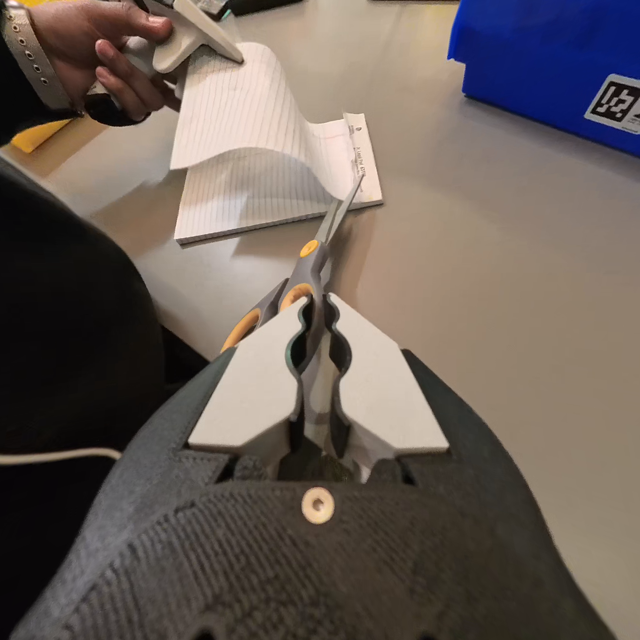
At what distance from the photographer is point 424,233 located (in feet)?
0.717

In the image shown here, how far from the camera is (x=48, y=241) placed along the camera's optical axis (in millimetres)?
172

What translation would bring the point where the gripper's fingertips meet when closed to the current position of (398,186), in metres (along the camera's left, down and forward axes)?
(-0.071, -0.107, 0.092)

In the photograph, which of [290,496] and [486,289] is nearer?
[290,496]

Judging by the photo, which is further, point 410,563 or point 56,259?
point 56,259

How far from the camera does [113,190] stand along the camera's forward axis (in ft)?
1.079

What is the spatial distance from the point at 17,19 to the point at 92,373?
303 mm

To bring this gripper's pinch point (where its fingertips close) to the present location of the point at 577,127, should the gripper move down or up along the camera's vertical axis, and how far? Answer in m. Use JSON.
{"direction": "up", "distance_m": 0.145}

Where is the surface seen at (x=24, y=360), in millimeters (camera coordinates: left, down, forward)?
(157, 21, 142)

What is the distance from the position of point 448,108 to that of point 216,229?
265mm

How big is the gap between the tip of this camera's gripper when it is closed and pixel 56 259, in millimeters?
174

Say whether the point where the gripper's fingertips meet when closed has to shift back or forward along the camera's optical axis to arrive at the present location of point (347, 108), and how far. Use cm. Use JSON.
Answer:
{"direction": "forward", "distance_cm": 15.2}

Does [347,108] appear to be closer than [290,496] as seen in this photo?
No

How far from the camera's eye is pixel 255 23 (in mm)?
444

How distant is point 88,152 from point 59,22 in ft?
0.616

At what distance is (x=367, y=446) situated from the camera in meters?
0.068

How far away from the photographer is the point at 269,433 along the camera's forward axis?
6.7cm

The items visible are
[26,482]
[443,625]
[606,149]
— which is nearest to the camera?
[443,625]

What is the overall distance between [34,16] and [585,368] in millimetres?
493

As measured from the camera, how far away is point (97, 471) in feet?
0.519

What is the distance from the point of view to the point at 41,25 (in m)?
0.227

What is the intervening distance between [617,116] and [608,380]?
0.199 meters

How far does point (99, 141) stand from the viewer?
0.388 meters

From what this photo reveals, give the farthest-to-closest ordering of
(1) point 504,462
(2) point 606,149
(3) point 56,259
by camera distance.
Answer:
(2) point 606,149, (3) point 56,259, (1) point 504,462

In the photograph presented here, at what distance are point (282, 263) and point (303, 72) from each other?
301 mm

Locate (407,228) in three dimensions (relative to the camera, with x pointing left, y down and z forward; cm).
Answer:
(-7.3, -7.6, 22.4)

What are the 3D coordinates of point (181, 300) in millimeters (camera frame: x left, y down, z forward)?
(124, -17, 240)
